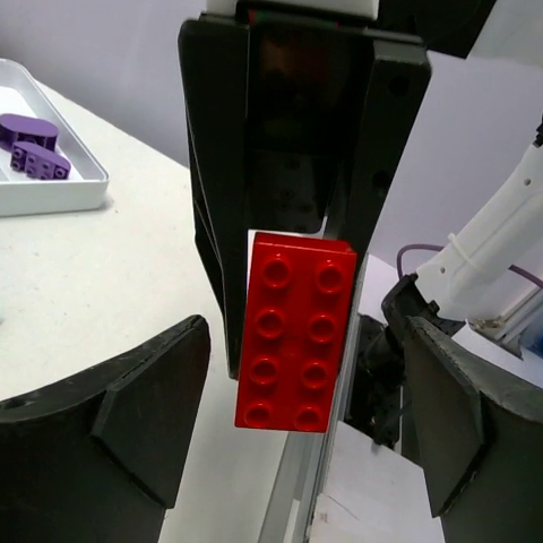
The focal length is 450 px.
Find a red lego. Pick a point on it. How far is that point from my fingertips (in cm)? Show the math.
Where the fingertips would meet: pixel (304, 325), depth ≈ 14.9 cm
Red lego: pixel (302, 276), depth ≈ 13.5 cm
Forward = object depth - fingertip depth = 13.5 - 14.9 = -1.4 cm
Right of the fingertips ≈ 0.0 cm
Down from the fingertips ≈ -1.7 cm
Straight-line distance = sqrt(forward^2 + right^2 + down^2) = sqrt((-1.4)^2 + 0.0^2 + (-1.7)^2) = 2.2 cm
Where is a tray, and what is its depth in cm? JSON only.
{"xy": [1, 87], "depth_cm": 61.5}
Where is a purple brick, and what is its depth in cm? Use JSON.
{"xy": [14, 127], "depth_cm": 52.0}
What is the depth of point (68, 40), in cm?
70.8
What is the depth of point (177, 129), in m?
0.755
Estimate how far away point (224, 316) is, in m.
0.180
